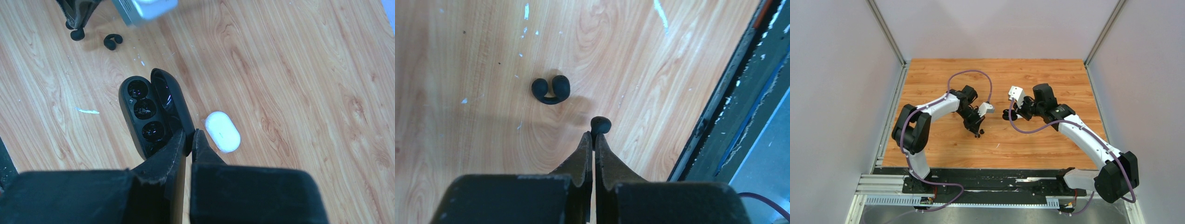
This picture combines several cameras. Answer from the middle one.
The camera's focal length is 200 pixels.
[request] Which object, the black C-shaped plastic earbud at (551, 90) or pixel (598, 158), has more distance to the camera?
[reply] Probably the black C-shaped plastic earbud at (551, 90).
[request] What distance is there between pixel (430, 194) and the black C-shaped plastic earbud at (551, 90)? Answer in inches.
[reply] Just about 4.6 inches.
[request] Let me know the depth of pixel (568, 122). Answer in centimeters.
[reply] Somewhere near 17.0 centimeters.
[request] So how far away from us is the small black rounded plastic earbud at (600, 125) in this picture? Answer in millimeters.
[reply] Its depth is about 151 millimeters.
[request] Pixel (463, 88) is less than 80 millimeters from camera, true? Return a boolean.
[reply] False
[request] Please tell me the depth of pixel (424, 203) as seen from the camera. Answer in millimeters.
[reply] Its depth is about 148 millimeters.
